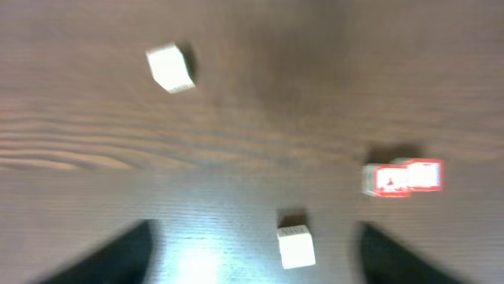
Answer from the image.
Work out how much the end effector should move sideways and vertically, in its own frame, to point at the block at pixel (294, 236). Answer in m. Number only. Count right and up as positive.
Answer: [0.040, -0.117]
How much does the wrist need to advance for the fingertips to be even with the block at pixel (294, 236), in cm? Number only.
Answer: 11.0
